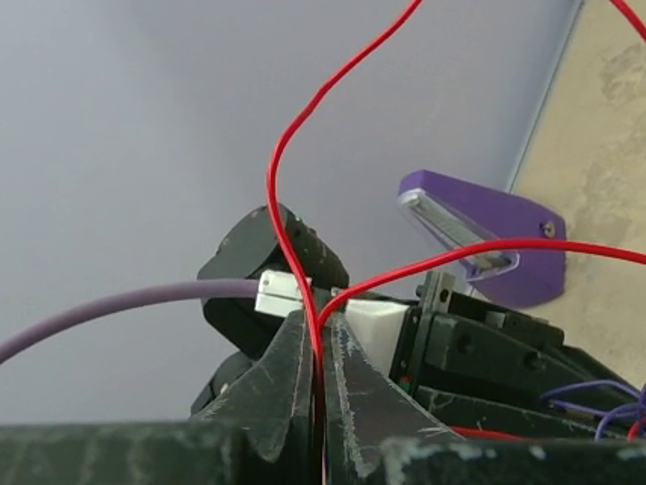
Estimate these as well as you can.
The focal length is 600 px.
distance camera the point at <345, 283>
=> Around 31.8 cm.
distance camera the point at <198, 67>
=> Around 65.8 cm.
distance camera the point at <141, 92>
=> Around 63.5 cm.
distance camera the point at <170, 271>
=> Around 66.6 cm.
